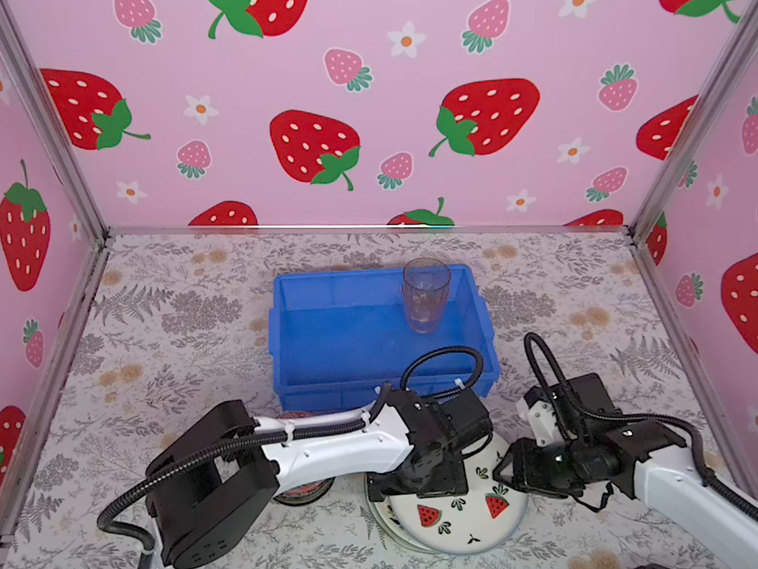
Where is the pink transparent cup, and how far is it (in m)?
(426, 280), 1.048 m
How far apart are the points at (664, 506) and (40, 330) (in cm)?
101.1
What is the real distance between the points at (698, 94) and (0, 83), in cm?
121.1
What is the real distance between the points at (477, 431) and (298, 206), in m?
0.684
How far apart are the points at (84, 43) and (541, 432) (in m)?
0.949
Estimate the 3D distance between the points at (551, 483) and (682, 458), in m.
0.198
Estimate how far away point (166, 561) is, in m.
0.498
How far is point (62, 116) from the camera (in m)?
1.065
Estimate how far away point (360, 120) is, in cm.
107.2
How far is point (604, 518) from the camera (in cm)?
86.0
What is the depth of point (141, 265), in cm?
118.3
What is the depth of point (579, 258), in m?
1.201
